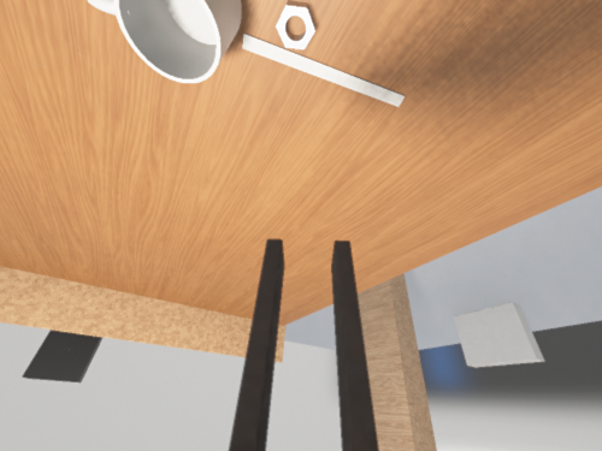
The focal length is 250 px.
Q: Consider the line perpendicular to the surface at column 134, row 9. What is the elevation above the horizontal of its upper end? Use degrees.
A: approx. 0 deg
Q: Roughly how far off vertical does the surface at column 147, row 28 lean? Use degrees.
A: approx. 0 deg
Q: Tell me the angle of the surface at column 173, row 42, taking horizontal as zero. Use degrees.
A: approx. 90 deg
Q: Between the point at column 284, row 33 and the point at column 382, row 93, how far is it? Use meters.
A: approx. 0.125 m
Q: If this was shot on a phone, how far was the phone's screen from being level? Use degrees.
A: approx. 54 deg
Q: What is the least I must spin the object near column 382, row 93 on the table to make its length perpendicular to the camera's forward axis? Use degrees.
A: approx. 17 deg
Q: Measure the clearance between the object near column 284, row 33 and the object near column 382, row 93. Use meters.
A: approx. 0.007 m
